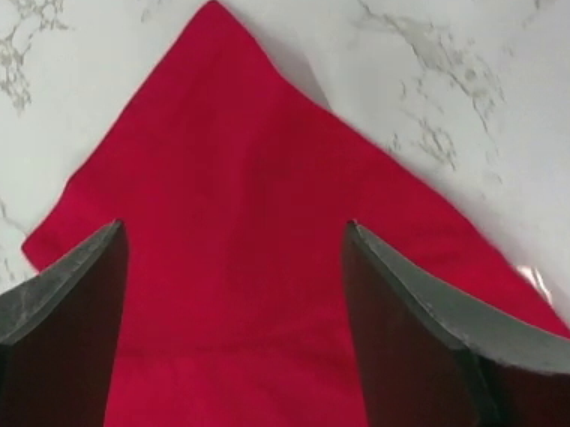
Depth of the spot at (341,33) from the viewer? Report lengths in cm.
~25.8 cm
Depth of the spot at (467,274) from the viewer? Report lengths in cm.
~25.0 cm
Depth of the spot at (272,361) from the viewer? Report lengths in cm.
~27.4 cm
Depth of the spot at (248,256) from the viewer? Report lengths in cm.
~27.4 cm
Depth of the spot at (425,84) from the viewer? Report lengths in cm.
~25.1 cm
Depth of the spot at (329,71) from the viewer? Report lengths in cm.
~26.1 cm
